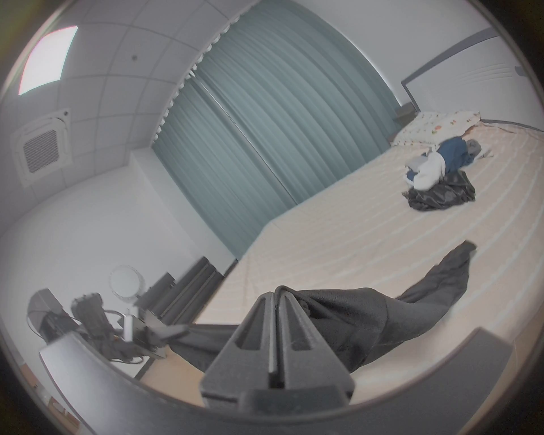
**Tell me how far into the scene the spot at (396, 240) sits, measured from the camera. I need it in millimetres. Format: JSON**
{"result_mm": 367}

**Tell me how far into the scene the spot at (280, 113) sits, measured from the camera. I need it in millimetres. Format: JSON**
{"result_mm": 1462}

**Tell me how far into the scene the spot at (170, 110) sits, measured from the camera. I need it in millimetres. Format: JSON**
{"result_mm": 1785}

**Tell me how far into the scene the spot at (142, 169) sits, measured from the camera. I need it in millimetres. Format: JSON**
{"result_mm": 1978}

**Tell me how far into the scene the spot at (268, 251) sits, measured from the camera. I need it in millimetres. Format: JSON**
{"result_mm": 1002}

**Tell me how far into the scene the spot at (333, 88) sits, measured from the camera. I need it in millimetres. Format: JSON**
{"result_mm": 1168}

